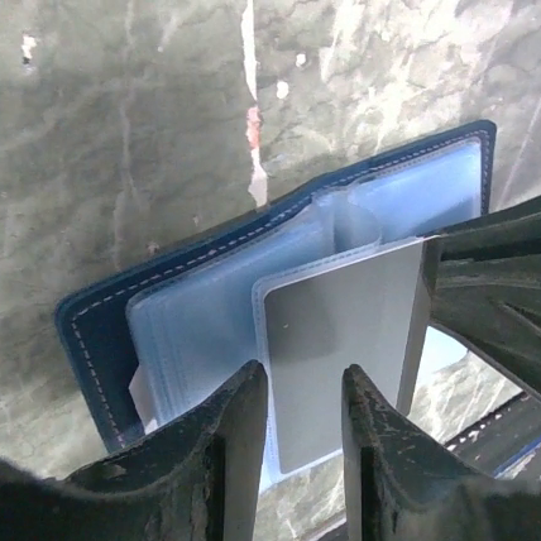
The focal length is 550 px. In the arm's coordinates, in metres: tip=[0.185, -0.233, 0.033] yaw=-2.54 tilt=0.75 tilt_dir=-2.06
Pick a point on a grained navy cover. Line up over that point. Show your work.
Grained navy cover: at (91, 310)
Spot straight below the gripper: (279, 350)
Gap right in the picture ≈ -0.042 m
Gap up in the picture ≈ 0.023 m
Picture right, in the arm's axes = (cos(yaw), sin(yaw)) = (cos(-2.54), sin(-2.54)) = (-0.824, -0.566)
Picture up, in the arm's axes = (-sin(yaw), cos(yaw)) = (0.566, -0.824)
Move = gap right × picture right + gap up × picture up = -0.042 × (-0.824, -0.566) + 0.023 × (0.566, -0.824) = (0.048, 0.005) m
New position = tip + move = (0.185, -0.233) + (0.048, 0.005) = (0.233, -0.228) m
Length of the move = √(0.048² + 0.005²) = 0.048 m
Already lined up (within 0.02 m)? 0.048 ≥ 0.02, so no
